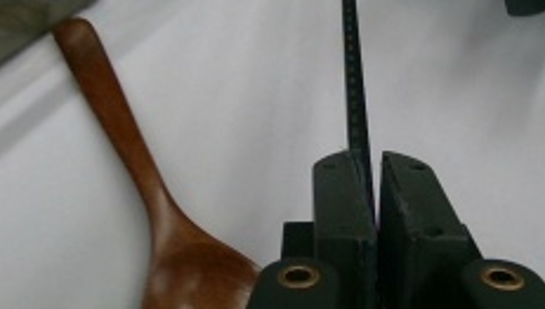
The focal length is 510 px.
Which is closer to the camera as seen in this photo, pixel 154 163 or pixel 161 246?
pixel 161 246

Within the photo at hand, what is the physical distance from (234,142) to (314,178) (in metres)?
0.101

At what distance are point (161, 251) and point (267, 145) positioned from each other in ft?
0.205

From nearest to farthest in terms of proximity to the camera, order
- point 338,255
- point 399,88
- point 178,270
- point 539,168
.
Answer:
point 338,255 < point 178,270 < point 539,168 < point 399,88

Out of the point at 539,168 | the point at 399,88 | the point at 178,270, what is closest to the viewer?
the point at 178,270

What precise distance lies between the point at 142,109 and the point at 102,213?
0.047 meters

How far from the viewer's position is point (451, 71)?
22.9 cm

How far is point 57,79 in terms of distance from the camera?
210mm

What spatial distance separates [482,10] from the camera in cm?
26.1

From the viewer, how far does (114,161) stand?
0.187 m

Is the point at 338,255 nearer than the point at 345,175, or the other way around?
the point at 338,255

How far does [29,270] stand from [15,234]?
0.014 metres

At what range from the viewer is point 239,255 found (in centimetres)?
15.5

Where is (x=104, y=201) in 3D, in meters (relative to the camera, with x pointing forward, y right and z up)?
(0.177, -0.055, -0.016)

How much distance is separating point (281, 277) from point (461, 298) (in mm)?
25

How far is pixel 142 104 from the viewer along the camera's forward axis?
0.205m

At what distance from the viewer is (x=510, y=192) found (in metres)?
0.189

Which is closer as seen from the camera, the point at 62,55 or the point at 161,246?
the point at 161,246

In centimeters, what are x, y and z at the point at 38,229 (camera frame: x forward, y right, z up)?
(16.9, -7.3, -2.4)

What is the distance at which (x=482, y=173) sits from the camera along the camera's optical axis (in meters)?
0.194

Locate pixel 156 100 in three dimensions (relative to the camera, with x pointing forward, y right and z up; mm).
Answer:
(207, -45, 21)

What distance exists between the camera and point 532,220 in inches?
7.17

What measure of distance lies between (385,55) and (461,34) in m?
0.046
